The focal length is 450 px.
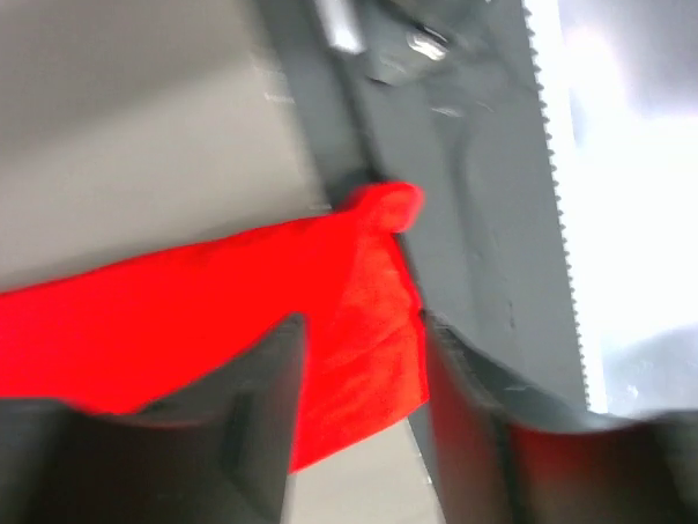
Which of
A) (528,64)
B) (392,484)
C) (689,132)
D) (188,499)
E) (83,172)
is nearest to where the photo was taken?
(188,499)

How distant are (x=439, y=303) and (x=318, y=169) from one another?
12.4cm

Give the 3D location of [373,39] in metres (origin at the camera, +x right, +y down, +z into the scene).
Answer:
(0.013, -0.117, 0.238)

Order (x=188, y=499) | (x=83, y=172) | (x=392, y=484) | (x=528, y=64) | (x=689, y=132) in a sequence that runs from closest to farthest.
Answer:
(x=188, y=499)
(x=83, y=172)
(x=528, y=64)
(x=689, y=132)
(x=392, y=484)

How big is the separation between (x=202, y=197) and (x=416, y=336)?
0.169 meters

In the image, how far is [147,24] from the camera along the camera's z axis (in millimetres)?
216

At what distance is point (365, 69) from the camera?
0.797 feet

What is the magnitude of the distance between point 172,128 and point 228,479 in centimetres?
20.8

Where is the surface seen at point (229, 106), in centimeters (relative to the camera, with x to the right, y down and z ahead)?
(-6.3, -8.1, 23.8)

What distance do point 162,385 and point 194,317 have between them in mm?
49

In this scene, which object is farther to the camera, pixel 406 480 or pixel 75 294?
pixel 406 480

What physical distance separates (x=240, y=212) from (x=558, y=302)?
0.772 feet

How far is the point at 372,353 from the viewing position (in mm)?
309

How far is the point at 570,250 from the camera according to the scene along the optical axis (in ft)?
1.031

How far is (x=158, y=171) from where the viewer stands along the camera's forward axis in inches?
9.49

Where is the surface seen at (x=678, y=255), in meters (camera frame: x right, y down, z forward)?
(0.256, -0.005, 0.340)

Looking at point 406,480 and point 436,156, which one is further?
point 406,480

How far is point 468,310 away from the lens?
31.5cm

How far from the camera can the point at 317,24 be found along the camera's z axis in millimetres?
232

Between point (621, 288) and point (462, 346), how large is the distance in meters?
0.293

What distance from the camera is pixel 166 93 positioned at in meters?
0.229

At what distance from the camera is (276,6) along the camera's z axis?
0.226 meters

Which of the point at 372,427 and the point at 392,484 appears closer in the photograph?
the point at 372,427
